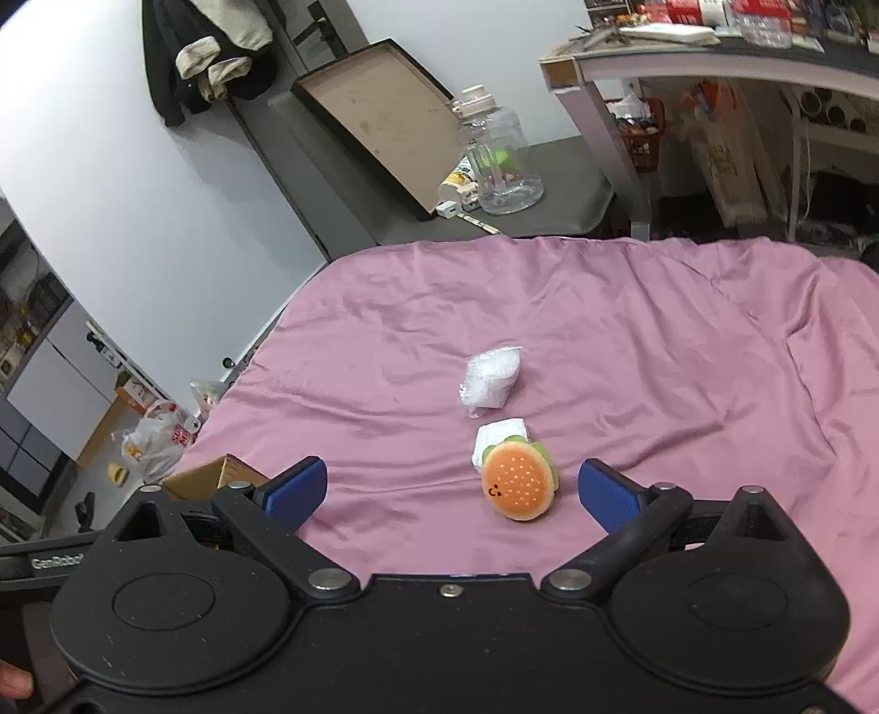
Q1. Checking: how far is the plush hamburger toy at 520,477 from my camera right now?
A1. I'd say 271 mm.

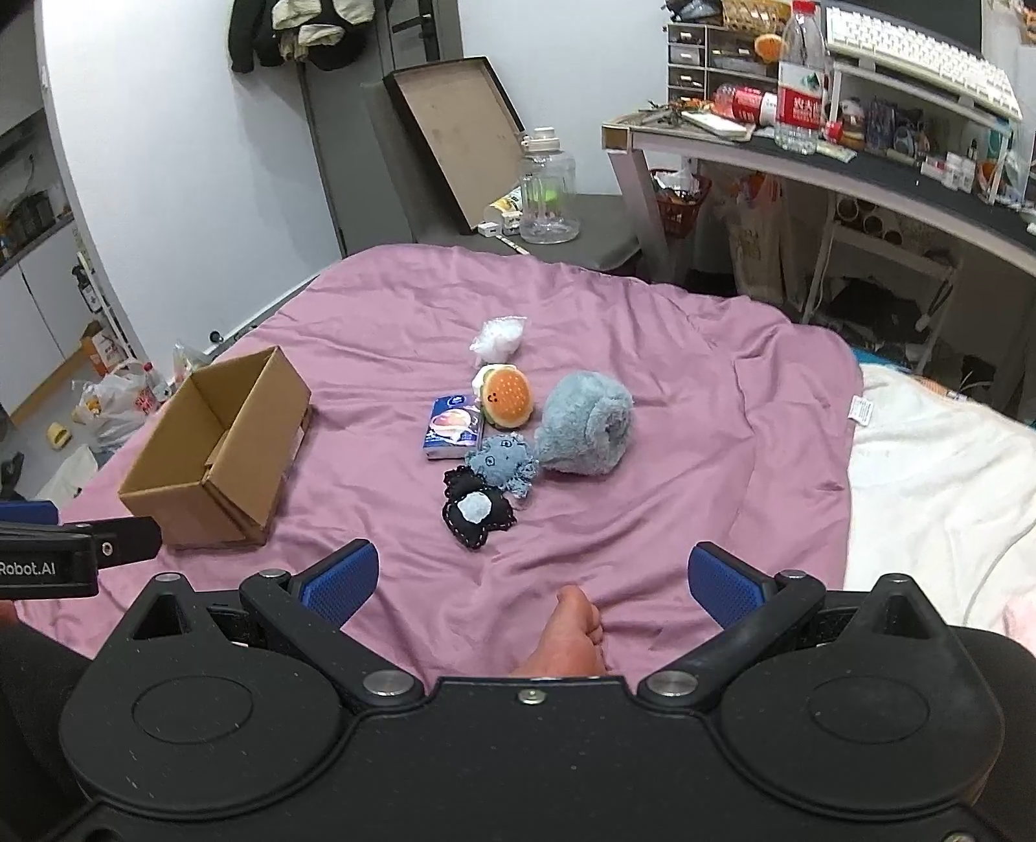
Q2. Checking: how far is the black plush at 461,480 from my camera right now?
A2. I'd say 407 mm.

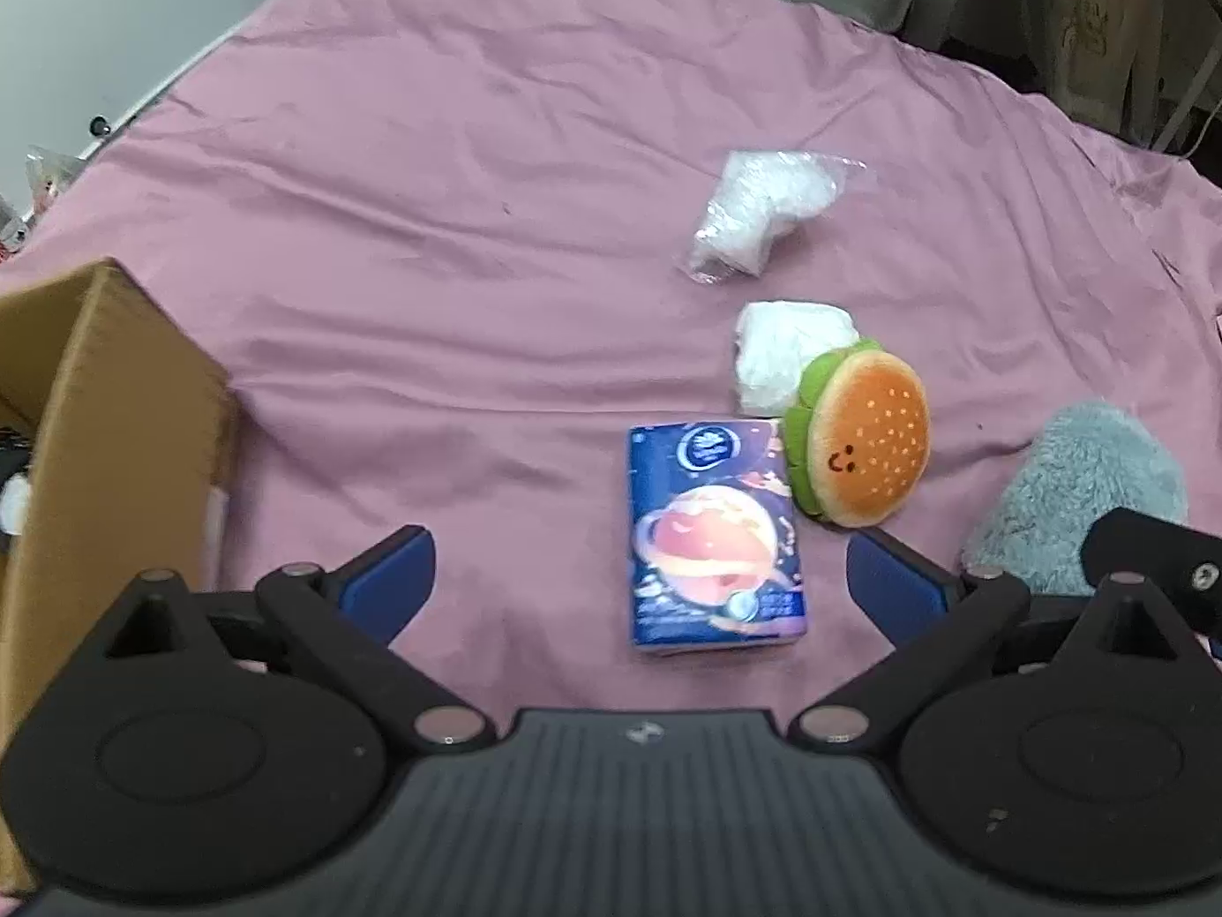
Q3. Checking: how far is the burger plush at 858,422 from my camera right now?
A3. I'd say 193 mm.

